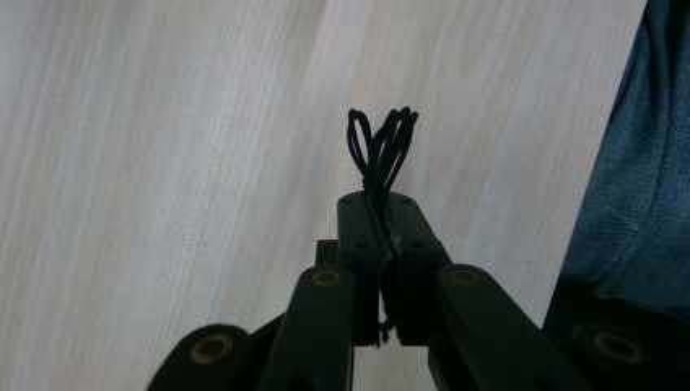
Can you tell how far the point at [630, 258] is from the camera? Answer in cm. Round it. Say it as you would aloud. twenty-two centimetres
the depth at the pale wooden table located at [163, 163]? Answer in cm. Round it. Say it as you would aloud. fourteen centimetres
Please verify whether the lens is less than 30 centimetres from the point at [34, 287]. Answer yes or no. yes
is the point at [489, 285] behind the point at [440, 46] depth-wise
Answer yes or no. no
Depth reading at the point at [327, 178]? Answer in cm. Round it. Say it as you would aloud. fourteen centimetres
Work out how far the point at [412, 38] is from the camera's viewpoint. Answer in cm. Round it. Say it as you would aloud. fourteen centimetres
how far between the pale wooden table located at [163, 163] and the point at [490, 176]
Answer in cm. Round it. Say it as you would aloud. thirteen centimetres
